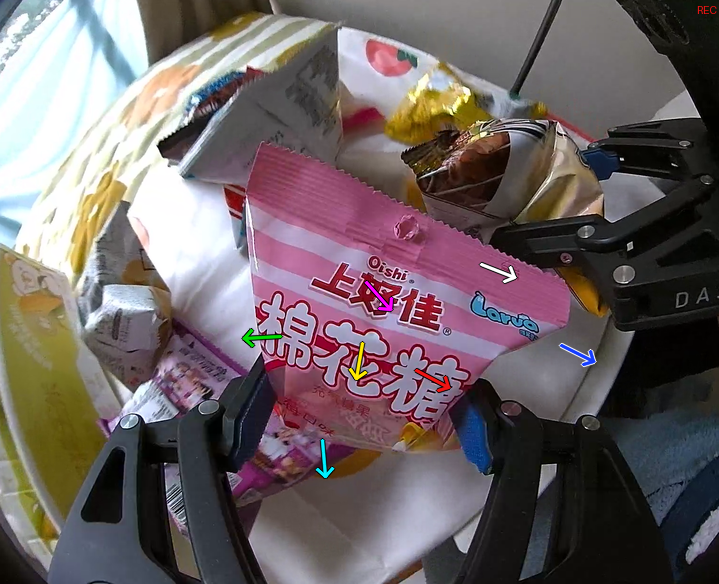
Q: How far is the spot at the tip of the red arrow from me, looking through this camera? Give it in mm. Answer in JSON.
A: {"answer_mm": 83}
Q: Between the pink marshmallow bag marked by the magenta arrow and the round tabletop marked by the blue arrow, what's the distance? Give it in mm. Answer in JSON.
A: {"answer_mm": 195}
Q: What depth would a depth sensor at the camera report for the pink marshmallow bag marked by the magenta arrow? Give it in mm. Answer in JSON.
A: {"answer_mm": 74}
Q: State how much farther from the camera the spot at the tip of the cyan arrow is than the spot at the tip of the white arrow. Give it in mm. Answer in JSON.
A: {"answer_mm": 111}
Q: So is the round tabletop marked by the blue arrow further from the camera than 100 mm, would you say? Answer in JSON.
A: {"answer": true}
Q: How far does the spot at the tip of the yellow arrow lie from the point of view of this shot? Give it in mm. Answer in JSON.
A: {"answer_mm": 87}
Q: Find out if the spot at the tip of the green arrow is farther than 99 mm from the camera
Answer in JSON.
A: {"answer": true}
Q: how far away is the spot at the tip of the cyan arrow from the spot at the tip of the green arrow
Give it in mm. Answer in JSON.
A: {"answer_mm": 124}
